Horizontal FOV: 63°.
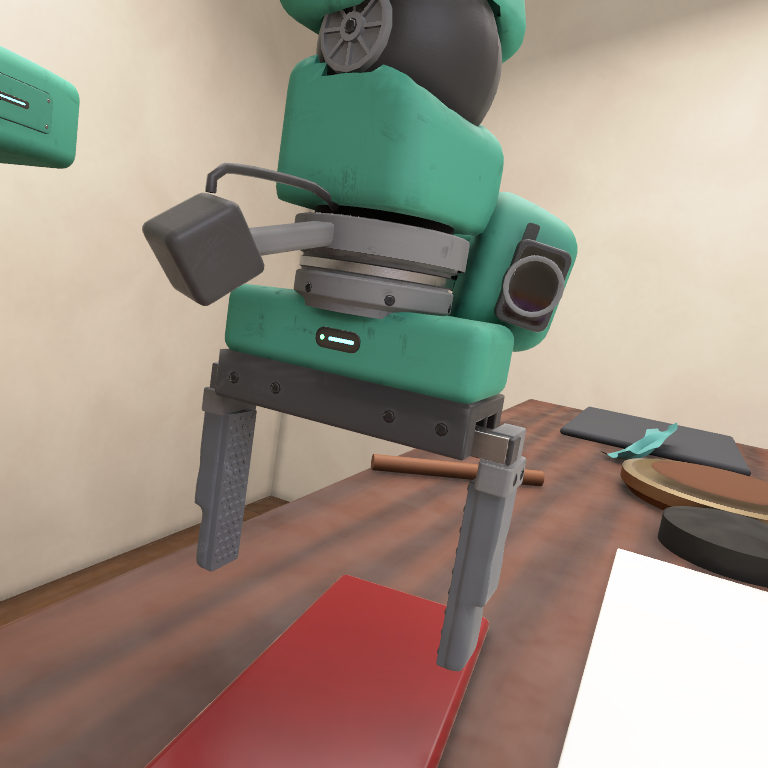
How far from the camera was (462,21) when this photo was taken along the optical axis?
0.692 ft

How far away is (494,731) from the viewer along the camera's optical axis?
10.47 inches

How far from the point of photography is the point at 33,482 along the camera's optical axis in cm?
161.4

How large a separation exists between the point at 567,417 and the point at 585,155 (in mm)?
1244

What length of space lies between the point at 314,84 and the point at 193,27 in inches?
73.75

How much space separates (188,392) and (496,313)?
195.0 centimetres

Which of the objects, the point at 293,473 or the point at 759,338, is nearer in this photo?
the point at 759,338

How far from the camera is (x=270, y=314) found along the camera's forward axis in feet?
0.81

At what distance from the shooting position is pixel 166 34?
1703 millimetres

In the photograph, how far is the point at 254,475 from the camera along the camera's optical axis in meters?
2.52

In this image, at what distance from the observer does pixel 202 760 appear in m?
0.22

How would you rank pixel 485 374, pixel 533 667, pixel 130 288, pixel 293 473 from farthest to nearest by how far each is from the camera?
pixel 293 473 → pixel 130 288 → pixel 533 667 → pixel 485 374

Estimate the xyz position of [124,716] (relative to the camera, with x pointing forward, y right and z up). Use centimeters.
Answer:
(24.1, -10.0, -12.8)

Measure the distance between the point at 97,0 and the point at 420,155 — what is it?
1698 millimetres

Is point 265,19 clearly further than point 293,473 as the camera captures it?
No

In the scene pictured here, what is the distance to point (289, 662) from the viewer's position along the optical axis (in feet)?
0.91

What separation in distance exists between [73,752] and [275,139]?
223.7cm

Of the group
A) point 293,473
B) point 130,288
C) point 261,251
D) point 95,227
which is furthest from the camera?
point 293,473

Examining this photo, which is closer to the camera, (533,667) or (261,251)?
(261,251)

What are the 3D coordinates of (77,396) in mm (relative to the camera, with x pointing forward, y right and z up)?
(1682, -820, -33)

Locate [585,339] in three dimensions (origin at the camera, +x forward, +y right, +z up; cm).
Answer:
(207.3, 66.5, 14.7)

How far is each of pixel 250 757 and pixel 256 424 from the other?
228.3 centimetres

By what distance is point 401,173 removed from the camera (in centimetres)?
20.6
